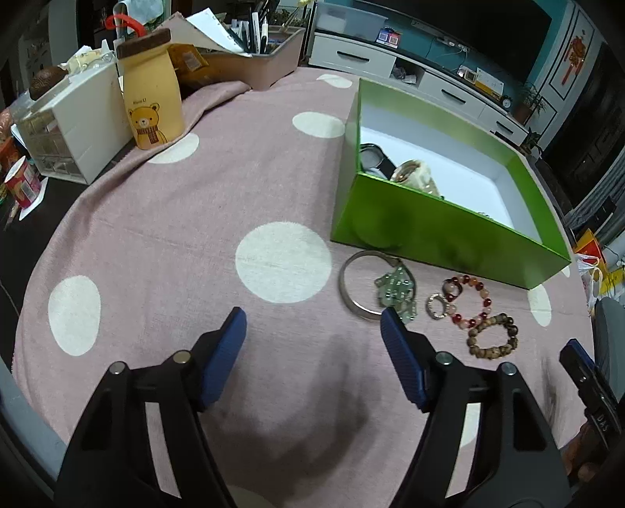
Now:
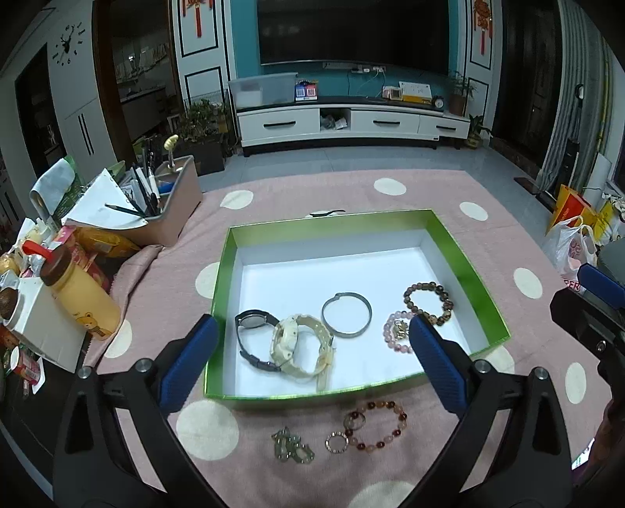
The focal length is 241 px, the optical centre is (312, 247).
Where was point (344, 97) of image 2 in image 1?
[422, 57]
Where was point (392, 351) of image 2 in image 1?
hidden
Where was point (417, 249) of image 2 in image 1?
[492, 182]
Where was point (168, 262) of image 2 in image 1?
[258, 99]
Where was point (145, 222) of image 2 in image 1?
[250, 55]
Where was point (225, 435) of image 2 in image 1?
[313, 268]
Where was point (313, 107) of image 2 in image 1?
[391, 54]
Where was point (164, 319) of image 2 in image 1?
[249, 138]
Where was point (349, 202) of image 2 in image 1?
hidden
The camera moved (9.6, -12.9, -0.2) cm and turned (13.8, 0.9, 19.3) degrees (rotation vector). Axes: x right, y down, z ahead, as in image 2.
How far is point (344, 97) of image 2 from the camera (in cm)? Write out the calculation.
Same point in image 1: (422, 57)
Lens distortion: too large to triangulate
Estimated depth ≈ 169.1 cm
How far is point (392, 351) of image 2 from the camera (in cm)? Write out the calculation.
Same point in image 1: hidden, so can't triangulate
Estimated depth ≈ 23.5 cm
